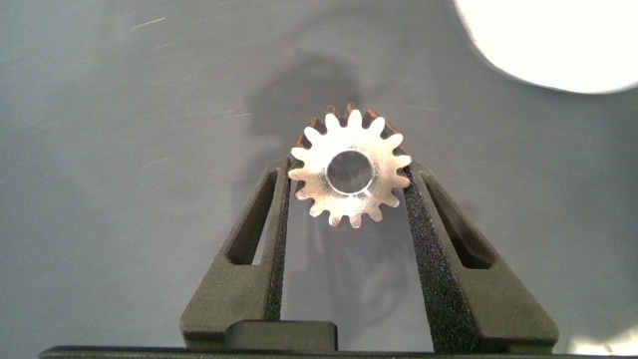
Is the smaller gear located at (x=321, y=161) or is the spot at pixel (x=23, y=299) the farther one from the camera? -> The spot at pixel (x=23, y=299)
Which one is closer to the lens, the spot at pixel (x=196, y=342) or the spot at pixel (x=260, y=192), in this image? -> The spot at pixel (x=196, y=342)
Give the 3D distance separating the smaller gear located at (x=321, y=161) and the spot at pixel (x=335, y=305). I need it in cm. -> 13.6 cm
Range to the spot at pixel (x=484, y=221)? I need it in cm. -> 20.3 cm
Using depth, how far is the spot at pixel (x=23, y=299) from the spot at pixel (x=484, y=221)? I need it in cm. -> 28.7 cm
